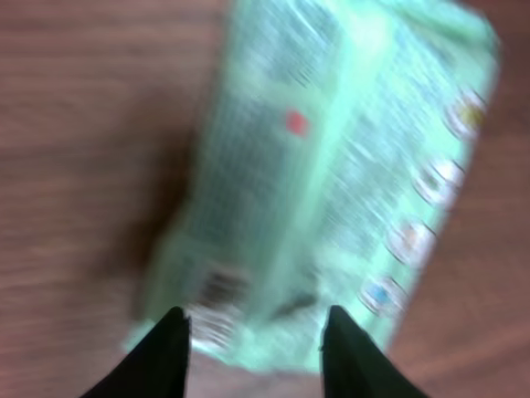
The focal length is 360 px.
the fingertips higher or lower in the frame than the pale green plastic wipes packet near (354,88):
lower
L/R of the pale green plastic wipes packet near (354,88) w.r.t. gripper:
right
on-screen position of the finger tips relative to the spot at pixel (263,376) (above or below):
above
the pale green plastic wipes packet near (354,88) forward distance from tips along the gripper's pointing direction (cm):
2.2
